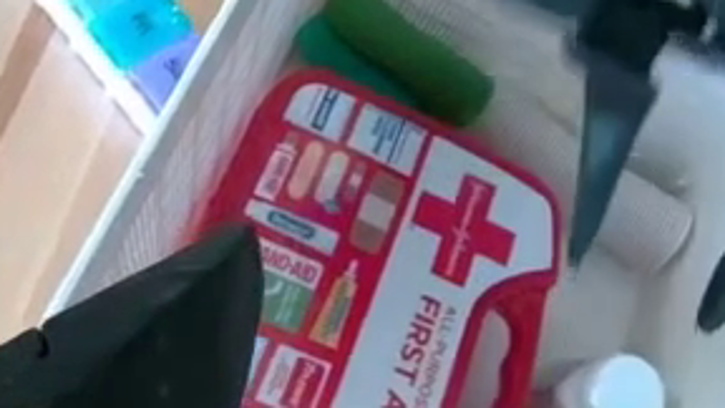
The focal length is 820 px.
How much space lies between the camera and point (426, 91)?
1.412 ft

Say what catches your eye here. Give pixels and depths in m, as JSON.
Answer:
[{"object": "green roll", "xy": [396, 51], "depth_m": 0.420}]

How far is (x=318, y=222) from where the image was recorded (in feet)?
1.231

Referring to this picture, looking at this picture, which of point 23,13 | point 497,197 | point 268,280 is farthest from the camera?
point 23,13

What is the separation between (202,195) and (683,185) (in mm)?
303

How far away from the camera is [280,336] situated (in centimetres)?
35.7

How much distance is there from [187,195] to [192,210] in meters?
0.025

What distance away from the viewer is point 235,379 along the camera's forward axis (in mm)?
100

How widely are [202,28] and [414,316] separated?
219 mm

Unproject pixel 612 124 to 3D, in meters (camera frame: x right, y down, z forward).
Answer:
(0.079, -0.025, 0.247)

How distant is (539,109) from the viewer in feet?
1.531

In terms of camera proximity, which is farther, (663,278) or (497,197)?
(663,278)

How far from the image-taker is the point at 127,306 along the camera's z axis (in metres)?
0.084

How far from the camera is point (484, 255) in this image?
0.393 metres

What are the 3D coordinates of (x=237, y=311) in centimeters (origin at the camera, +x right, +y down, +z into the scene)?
(-1.4, 1.2, 9.9)

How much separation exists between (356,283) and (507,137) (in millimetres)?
142

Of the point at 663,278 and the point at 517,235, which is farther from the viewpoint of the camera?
the point at 663,278

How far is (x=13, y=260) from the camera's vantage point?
424 millimetres
